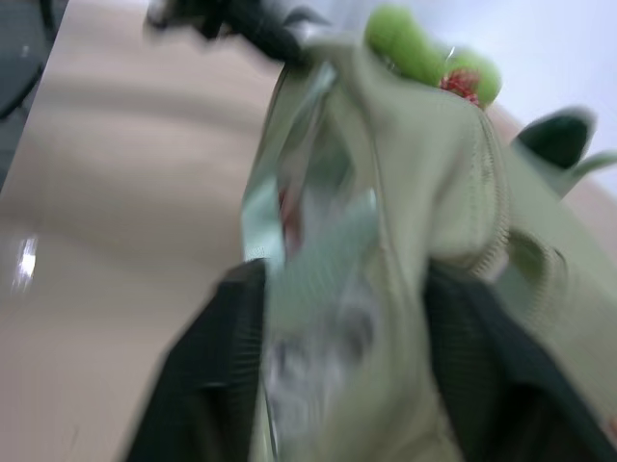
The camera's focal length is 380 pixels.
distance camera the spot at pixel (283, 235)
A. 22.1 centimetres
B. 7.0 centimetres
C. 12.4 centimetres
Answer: A
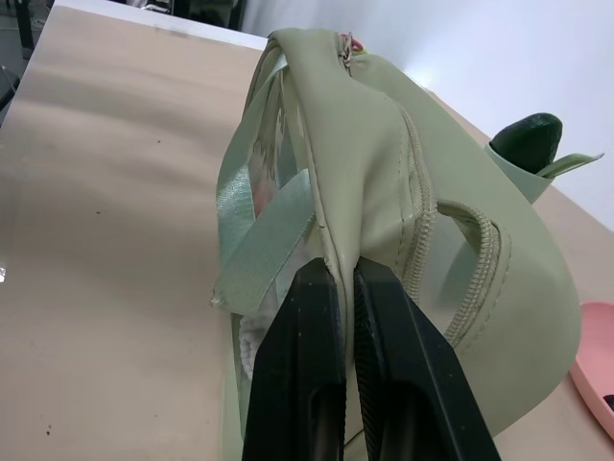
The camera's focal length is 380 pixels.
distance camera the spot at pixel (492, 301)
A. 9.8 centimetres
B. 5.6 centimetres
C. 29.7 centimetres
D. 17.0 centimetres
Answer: A
